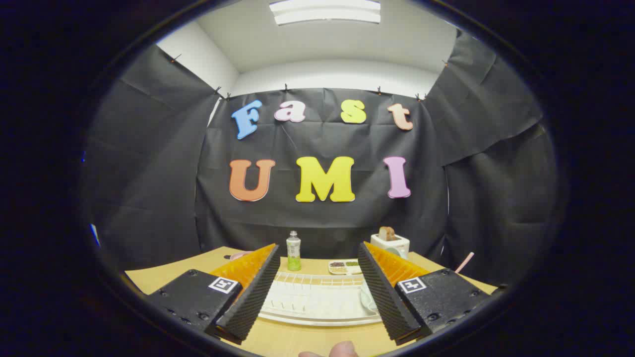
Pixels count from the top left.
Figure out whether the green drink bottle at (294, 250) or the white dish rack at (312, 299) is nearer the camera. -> white dish rack
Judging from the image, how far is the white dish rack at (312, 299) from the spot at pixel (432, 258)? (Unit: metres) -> 0.689
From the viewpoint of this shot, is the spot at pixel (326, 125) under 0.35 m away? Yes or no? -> no
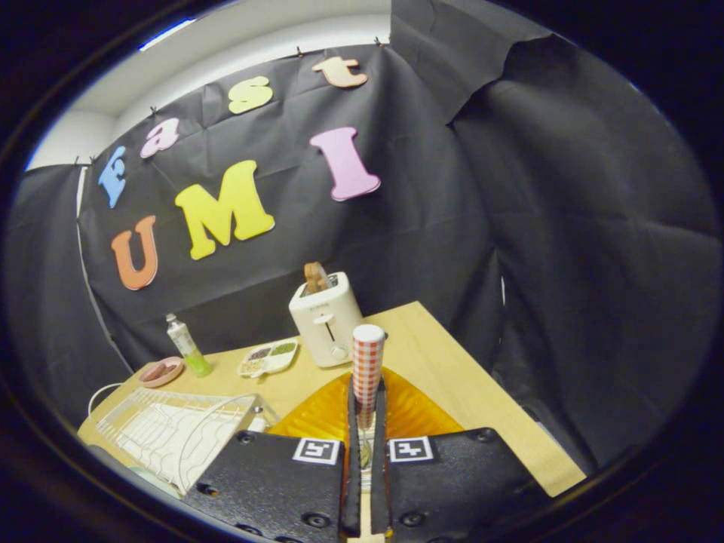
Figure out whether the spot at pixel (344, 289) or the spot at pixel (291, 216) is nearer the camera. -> spot at pixel (344, 289)
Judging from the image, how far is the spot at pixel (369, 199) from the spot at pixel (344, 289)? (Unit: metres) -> 0.457
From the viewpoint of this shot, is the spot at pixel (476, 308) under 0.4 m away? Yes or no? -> no
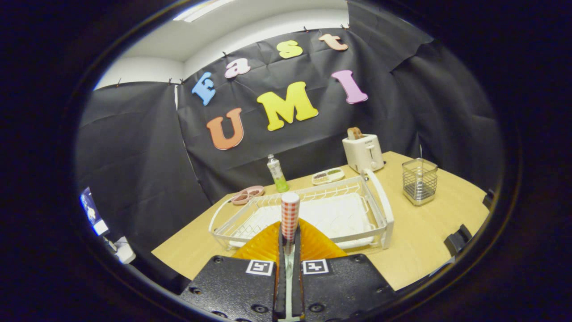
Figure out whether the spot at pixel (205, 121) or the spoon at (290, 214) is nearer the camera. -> spoon at (290, 214)
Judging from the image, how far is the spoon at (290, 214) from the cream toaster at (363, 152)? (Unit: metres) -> 0.539
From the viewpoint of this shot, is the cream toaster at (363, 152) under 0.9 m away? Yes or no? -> yes
